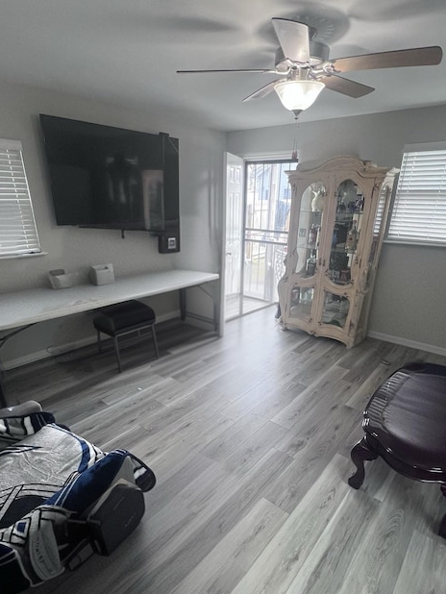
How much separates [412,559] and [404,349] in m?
2.53

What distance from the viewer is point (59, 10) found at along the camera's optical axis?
166cm

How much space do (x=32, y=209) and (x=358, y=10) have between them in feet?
8.63

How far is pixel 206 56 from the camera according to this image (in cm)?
216

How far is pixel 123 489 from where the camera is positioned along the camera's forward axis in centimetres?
127

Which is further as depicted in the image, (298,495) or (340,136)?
(340,136)

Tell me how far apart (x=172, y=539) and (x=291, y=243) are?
10.5ft

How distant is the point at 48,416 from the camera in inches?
68.0

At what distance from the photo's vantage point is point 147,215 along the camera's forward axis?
357 centimetres

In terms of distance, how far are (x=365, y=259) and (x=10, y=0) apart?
3095 mm

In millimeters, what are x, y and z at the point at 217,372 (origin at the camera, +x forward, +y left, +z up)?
(2985, 50, -729)

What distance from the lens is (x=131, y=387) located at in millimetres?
2706

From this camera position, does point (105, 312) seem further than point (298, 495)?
Yes

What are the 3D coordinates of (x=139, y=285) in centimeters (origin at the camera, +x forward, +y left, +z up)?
(325, 82, 8)

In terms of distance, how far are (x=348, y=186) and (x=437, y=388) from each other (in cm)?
226

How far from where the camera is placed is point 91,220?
316 centimetres

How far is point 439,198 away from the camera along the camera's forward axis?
3.30 meters

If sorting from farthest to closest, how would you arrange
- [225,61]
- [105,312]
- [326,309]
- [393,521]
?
[326,309], [105,312], [225,61], [393,521]

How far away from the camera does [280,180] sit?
15.7 feet

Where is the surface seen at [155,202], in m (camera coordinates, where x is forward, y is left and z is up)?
(3.61, 0.72, 0.96)

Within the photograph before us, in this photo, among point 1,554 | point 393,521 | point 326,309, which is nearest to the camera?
point 1,554

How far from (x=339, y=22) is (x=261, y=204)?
3.20 metres
